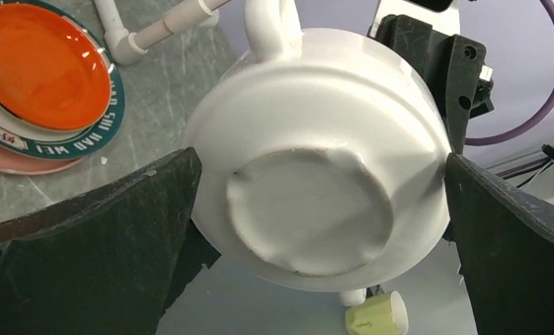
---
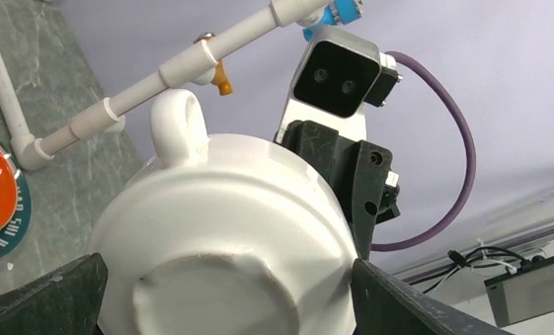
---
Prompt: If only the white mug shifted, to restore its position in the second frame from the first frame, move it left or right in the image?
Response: left

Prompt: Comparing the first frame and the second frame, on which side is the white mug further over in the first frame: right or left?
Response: right

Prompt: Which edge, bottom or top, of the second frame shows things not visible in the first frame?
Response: top

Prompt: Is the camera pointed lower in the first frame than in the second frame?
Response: yes

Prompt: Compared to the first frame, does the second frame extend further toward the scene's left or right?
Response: right

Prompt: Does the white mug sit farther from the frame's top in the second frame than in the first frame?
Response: yes

